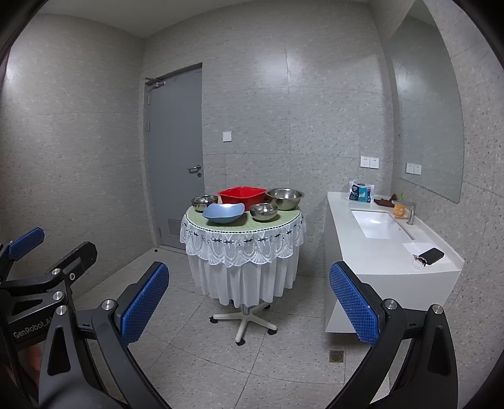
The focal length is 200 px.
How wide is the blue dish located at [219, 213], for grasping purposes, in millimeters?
approx. 90 millimeters

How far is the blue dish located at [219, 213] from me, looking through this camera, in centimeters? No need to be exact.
approx. 80 centimeters

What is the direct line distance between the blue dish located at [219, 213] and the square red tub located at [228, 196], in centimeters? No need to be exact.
approx. 19 centimeters

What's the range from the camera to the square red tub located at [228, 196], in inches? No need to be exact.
approx. 38 inches

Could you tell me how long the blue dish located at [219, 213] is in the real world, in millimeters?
approx. 171 millimeters

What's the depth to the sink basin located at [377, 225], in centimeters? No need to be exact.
approx. 112 centimeters

